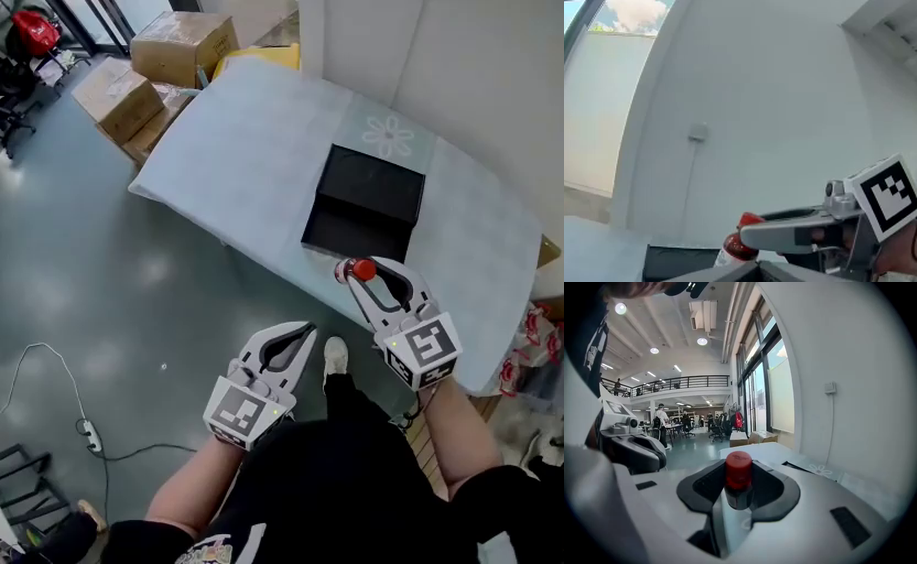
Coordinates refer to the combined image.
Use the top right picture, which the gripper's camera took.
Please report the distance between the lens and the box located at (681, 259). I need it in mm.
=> Close to 394mm.
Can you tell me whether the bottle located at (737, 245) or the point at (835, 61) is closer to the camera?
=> The bottle located at (737, 245) is the nearer one.
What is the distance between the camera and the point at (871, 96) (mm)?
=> I'd say 1232mm.
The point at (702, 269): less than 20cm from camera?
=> No.
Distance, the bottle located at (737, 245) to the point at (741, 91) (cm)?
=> Roughly 92.8cm in a straight line.
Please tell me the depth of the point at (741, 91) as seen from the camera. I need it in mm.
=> About 1018mm.
